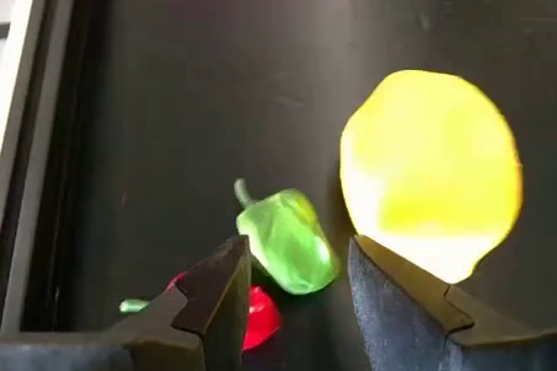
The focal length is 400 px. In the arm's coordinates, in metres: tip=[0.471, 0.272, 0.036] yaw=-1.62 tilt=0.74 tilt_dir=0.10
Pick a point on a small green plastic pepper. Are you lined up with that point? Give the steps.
Small green plastic pepper: pixel (288, 241)
Where the gripper would land, going straight down: (308, 268)
Gap right in the image ≈ -0.006 m
Gap up in the image ≈ 0.009 m
Image right, in the arm's axes = (cos(yaw), sin(yaw)) = (cos(-1.62), sin(-1.62)) = (-0.049, -0.999)
Image up, in the arm's axes = (-sin(yaw), cos(yaw)) = (0.999, -0.049)
Move = gap right × image right + gap up × image up = -0.006 × (-0.049, -0.999) + 0.009 × (0.999, -0.049) = (0.009, 0.006) m
Goal = tip + move = (0.471, 0.272) + (0.009, 0.006) = (0.480, 0.278) m
Distance to move = √(0.009² + 0.006²) = 0.011 m
Lined up (within 0.02 m)? 0.011 < 0.02, so yes
